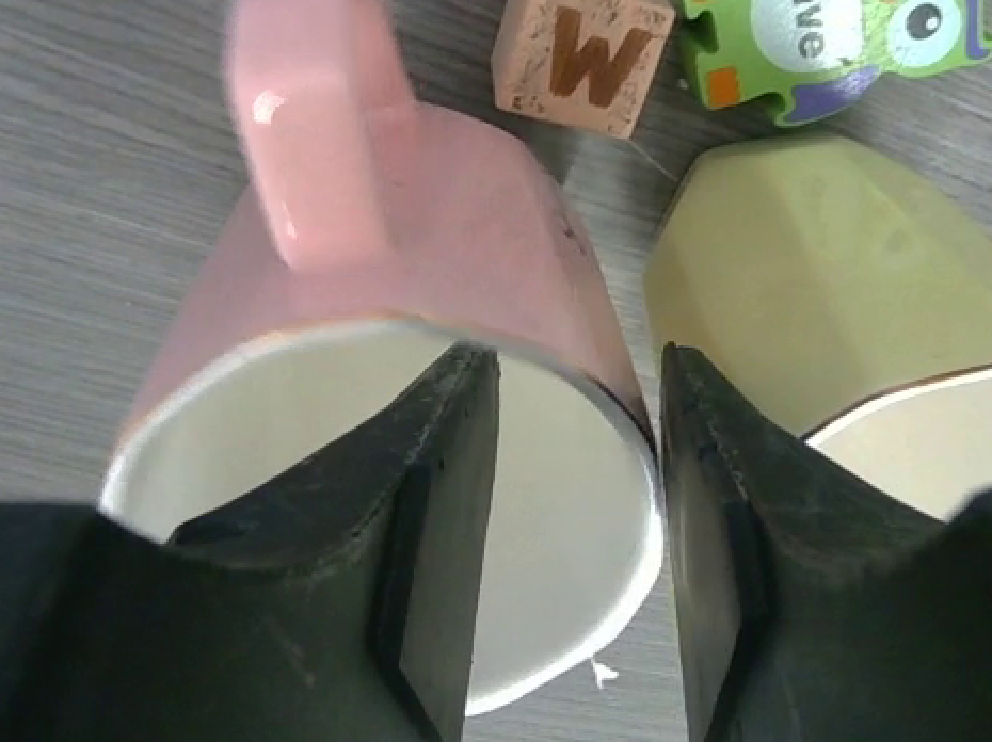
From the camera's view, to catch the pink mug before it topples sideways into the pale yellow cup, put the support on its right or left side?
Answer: right
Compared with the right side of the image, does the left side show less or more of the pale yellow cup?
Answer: less
